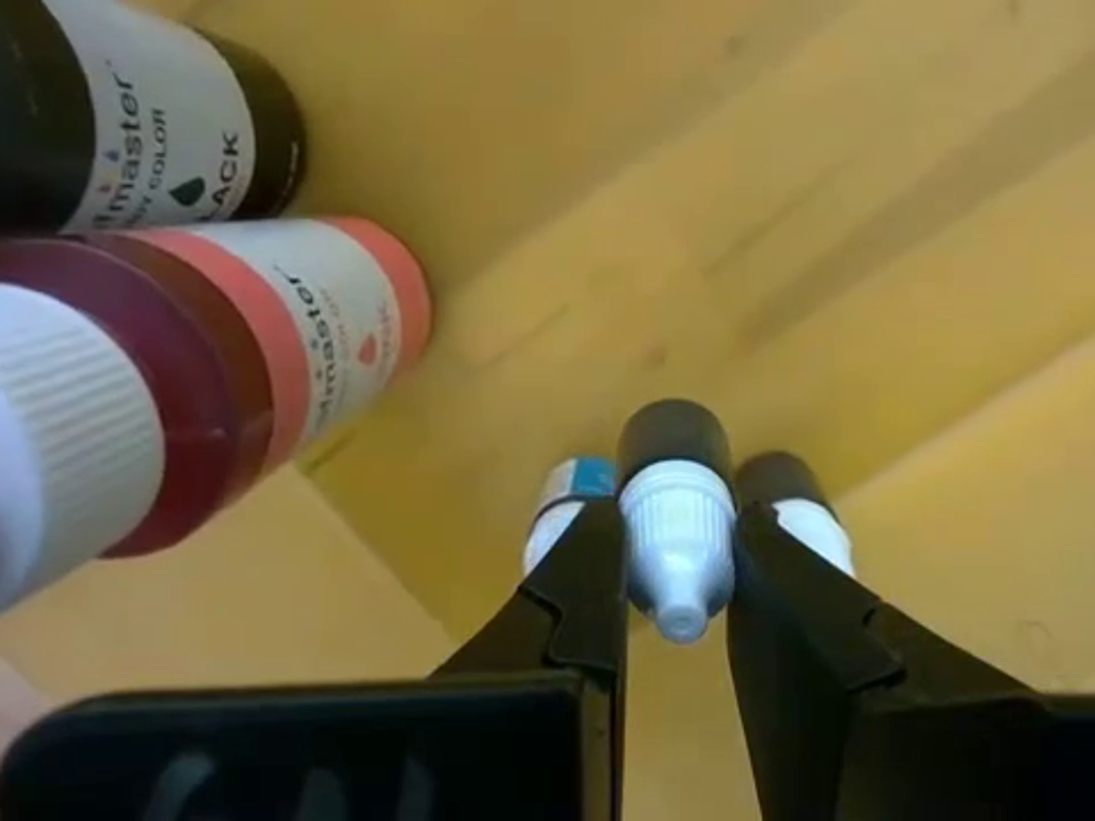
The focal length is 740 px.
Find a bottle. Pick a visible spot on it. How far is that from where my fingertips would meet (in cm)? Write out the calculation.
Where the fingertips would meet: pixel (699, 547), depth: about 11.0 cm
Bottle: pixel (28, 429), depth: about 5.8 cm
Forward = object depth - fingertip depth = 5.8 - 11.0 = -5.2 cm
Right of the fingertips: about -5.8 cm
Down from the fingertips: about -1.8 cm
Straight-line distance = sqrt(forward^2 + right^2 + down^2) = sqrt((-5.2)^2 + (-5.8)^2 + (-1.8)^2) = 8.0 cm
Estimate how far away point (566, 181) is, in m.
0.141
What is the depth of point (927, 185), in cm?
14.0
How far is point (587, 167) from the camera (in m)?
0.141
